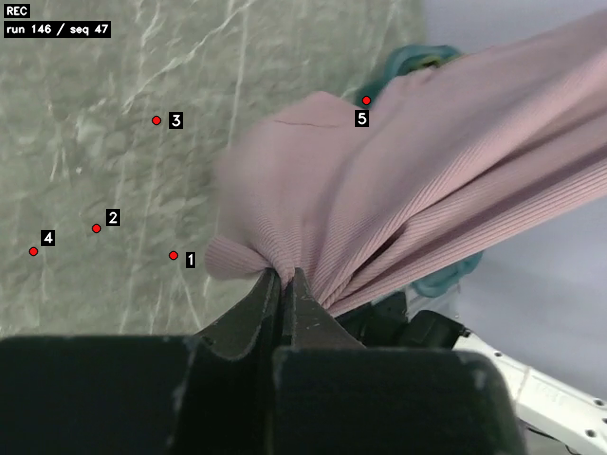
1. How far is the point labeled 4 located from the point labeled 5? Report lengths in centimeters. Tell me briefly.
approx 45.5 cm
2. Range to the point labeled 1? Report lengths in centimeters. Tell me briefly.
Maybe 38.3 cm.
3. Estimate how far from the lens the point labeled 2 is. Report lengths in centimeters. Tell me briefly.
About 33.5 cm from the camera.
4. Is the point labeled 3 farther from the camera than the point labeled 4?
yes
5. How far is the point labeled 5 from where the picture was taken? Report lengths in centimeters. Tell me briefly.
I'd estimate 55.1 cm.
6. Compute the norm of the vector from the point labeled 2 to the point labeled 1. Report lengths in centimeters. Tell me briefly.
Around 7.7 cm.
